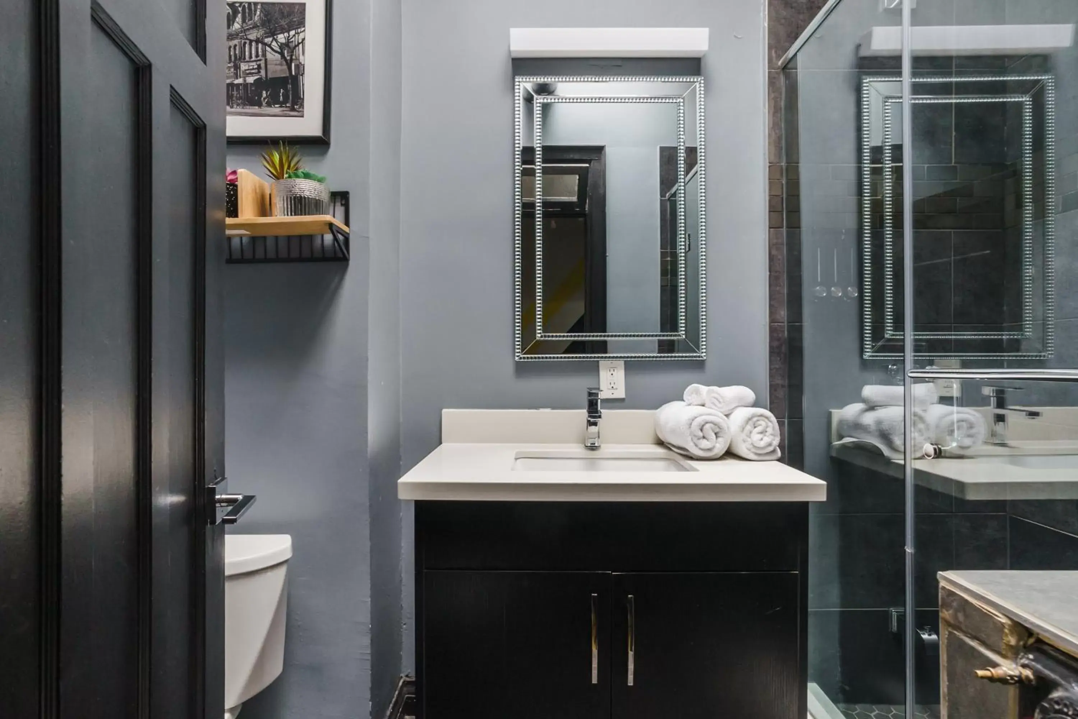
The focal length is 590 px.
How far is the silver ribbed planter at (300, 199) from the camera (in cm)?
127.9
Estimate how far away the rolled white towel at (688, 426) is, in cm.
143.1
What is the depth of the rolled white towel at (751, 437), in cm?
142.2
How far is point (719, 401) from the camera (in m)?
1.514
